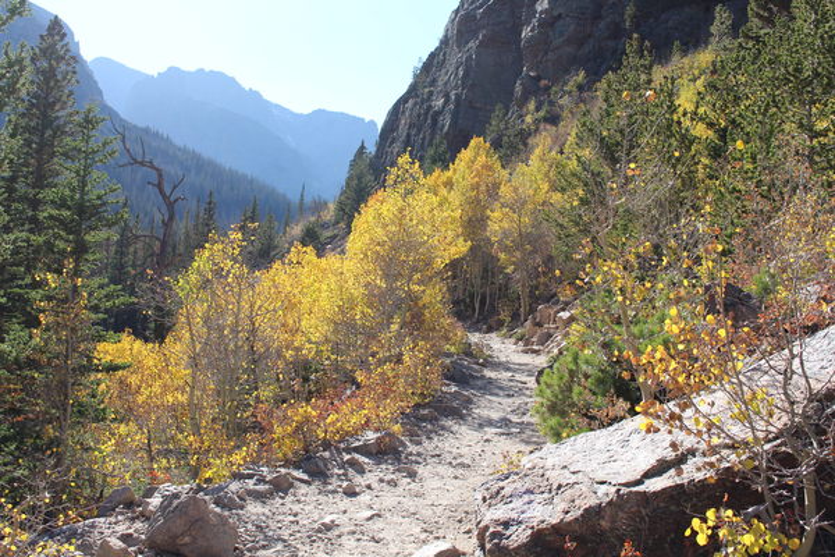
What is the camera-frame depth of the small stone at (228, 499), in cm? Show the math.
Opposite edges: (215, 495), (242, 509)
True size across the line of sight ≈ 35.6 cm
Size in the image = √((242 − 215)² + (509 − 495)²) = 30 px
Focal length ≈ 530 px
Distance from the camera = focal length × true size ÷ size in the image = 530 × 35.6 ÷ 30 = 628.9 cm
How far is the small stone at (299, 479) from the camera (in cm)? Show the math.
Opposite edges: (286, 473), (312, 482)
True size across the line of sight ≈ 37.9 cm
Size in the image = √((312 − 286)² + (482 − 473)²) = 28 px
Distance from the camera = focal length × true size ÷ size in the image = 530 × 37.9 ÷ 28 = 717.4 cm
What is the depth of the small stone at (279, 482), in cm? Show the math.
Opposite edges: (274, 474), (288, 491)
True size across the line of sight ≈ 29.3 cm
Size in the image = √((288 − 274)² + (491 − 474)²) = 22 px
Distance from the camera = focal length × true size ÷ size in the image = 530 × 29.3 ÷ 22 = 705.9 cm
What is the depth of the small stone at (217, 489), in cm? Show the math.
Opposite edges: (201, 491), (233, 482)
True size across the line of sight ≈ 40.2 cm
Size in the image = √((233 − 201)² + (491 − 482)²) = 33 px
Distance from the camera = focal length × true size ÷ size in the image = 530 × 40.2 ÷ 33 = 645.6 cm
